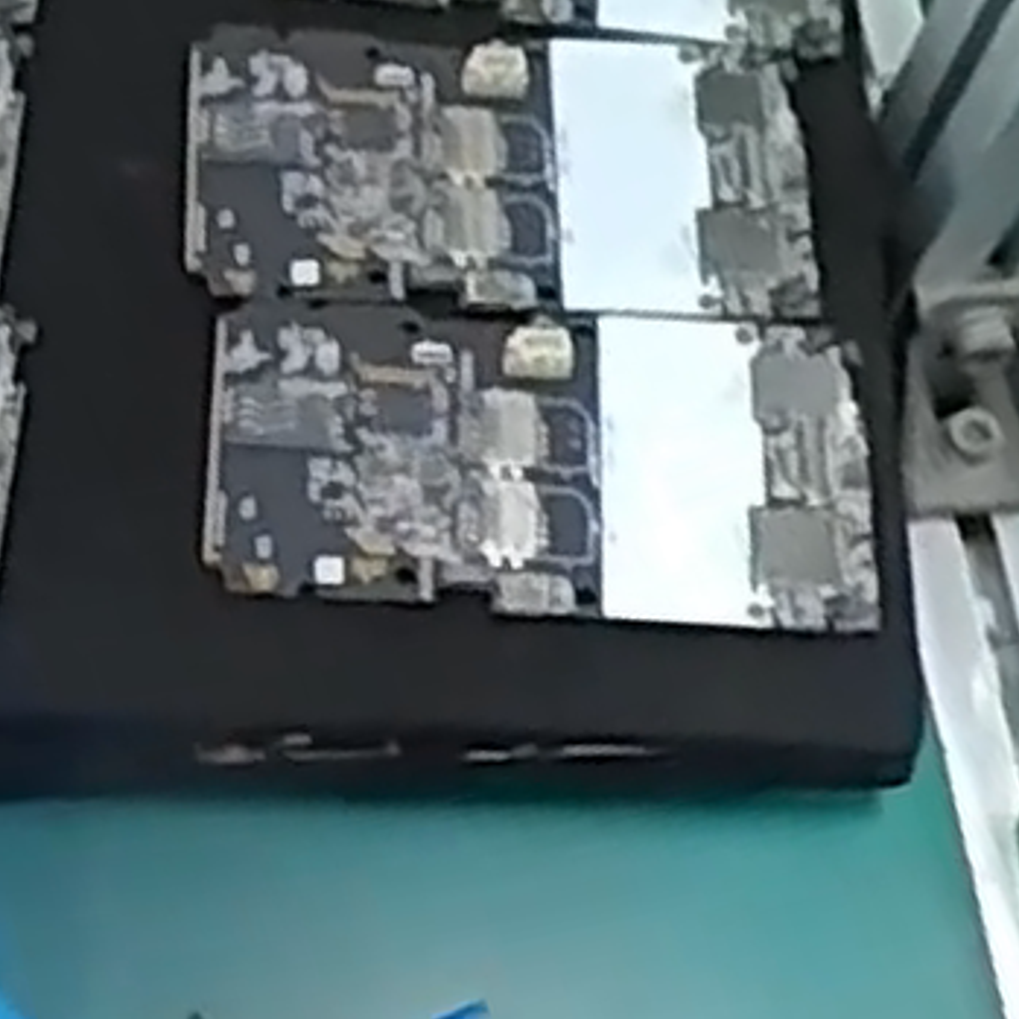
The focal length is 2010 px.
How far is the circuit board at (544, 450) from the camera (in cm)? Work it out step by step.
Opposite edges: (207, 449), (872, 484)
Actual span ≈ 13.2 cm
Apparent span = sqrt((872 - 207)^2 + (484 - 449)^2) = 666 px
Distance from the camera = focal length * actual span / apparent span = 2010 * 13.2 / 666 = 39.8 cm
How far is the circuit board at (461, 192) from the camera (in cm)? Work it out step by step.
Opposite edges: (185, 160), (811, 188)
Actual span ≈ 13.2 cm
Apparent span = sqrt((811 - 185)^2 + (188 - 160)^2) = 627 px
Distance from the camera = focal length * actual span / apparent span = 2010 * 13.2 / 627 = 42.3 cm
